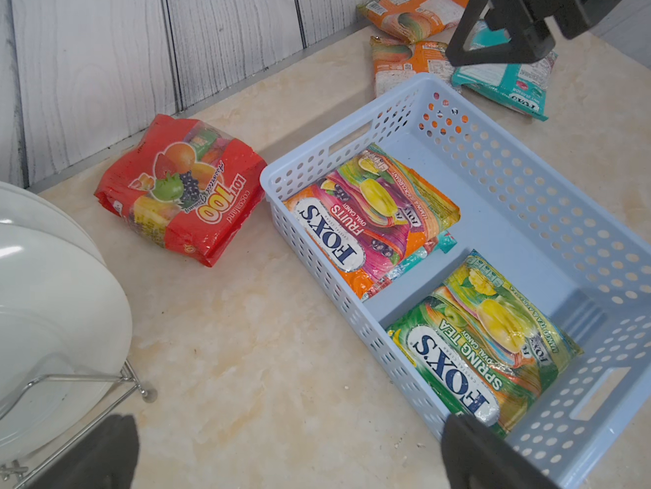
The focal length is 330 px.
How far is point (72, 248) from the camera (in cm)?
22.4
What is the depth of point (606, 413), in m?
0.239
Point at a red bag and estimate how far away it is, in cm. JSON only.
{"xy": [184, 189], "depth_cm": 36.2}
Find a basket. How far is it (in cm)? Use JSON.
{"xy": [598, 280], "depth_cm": 34.1}
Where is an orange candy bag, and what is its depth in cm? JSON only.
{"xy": [420, 9], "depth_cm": 52.4}
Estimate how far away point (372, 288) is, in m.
0.333
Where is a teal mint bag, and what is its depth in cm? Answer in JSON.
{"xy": [512, 85], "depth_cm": 45.4}
